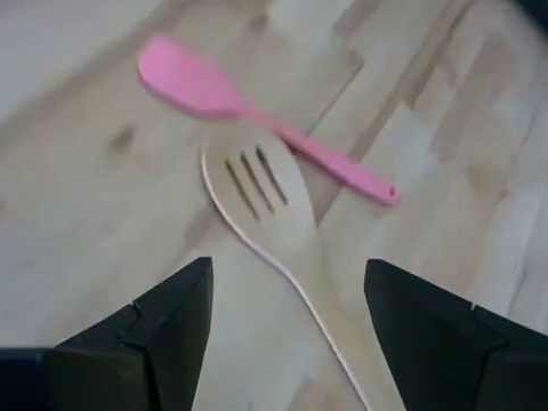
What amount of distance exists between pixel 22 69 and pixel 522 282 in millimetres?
407

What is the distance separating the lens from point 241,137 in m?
0.24

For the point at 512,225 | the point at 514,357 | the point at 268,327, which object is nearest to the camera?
the point at 514,357

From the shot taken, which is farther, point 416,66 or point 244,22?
point 416,66

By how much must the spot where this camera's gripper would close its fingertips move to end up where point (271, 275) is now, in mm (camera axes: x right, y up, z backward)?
(-7, -23, -118)

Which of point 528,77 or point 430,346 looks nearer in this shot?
point 430,346

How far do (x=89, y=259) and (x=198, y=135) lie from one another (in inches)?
3.85

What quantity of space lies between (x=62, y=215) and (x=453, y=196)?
297mm

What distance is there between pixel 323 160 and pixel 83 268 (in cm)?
16.8

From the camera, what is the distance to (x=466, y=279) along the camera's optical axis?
30.2 centimetres

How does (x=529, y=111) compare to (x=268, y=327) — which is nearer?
(x=268, y=327)

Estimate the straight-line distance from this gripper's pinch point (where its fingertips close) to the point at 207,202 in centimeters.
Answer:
12.3

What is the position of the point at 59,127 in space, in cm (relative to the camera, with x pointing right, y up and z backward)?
(-11.7, 4.3, -19.6)

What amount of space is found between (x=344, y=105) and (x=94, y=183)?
19.4 centimetres

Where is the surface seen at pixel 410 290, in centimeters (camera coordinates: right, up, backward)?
(3.1, -1.9, -8.5)

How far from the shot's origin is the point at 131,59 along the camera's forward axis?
226mm

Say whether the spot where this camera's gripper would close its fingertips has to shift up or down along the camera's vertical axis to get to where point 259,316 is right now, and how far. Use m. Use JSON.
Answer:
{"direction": "down", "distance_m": 0.046}

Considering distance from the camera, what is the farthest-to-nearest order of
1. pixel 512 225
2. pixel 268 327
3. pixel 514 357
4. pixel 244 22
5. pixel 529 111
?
pixel 529 111 > pixel 512 225 > pixel 244 22 > pixel 268 327 > pixel 514 357

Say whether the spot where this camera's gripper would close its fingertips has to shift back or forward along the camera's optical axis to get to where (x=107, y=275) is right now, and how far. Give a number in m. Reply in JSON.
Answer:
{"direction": "forward", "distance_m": 0.078}

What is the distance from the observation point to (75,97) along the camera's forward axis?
0.670ft

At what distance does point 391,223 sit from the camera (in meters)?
0.28

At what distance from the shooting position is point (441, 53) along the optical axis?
0.37 m

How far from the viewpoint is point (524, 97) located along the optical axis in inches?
16.51

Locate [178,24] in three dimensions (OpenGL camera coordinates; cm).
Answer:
(-6.5, 12.3, -24.8)

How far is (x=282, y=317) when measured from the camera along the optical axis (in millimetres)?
223

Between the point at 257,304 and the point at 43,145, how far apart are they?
147 millimetres

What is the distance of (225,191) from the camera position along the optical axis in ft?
0.74
